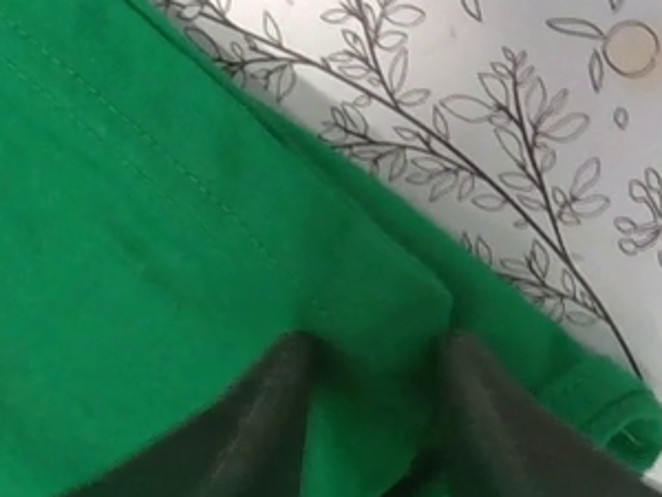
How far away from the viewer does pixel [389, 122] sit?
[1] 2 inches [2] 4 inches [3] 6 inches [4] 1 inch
[3]

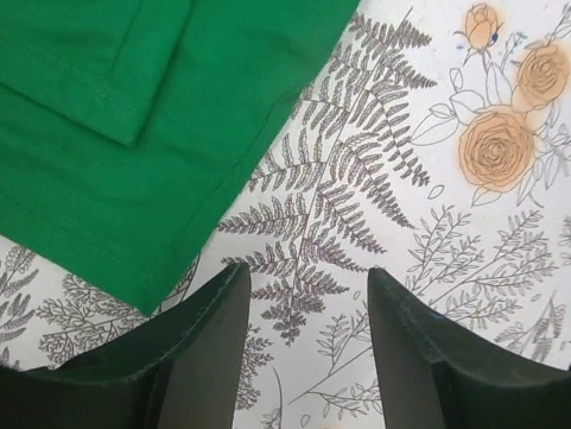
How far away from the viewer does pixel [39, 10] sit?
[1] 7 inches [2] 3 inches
[1]

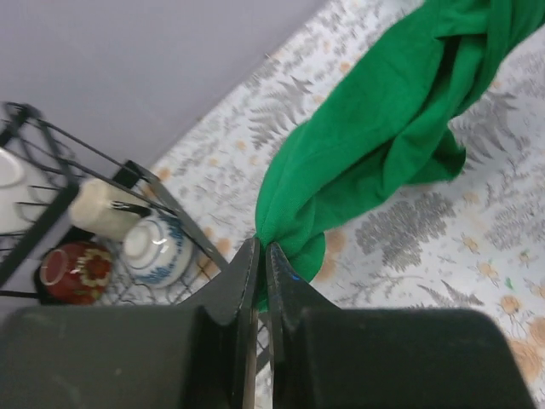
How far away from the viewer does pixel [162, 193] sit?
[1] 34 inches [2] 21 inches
[2]

